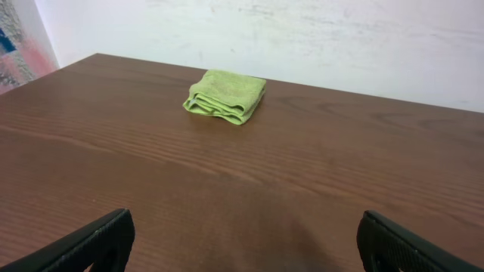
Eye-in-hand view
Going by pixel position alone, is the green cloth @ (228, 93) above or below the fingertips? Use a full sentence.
In the photo, the green cloth @ (228, 93) is above the fingertips.
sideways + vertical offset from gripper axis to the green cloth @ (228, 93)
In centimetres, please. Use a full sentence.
Go 3.1 centimeters left and 5.9 centimeters down.
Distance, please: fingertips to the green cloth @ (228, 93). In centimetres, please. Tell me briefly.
Distance from the fingertips to the green cloth: 38.5 centimeters.
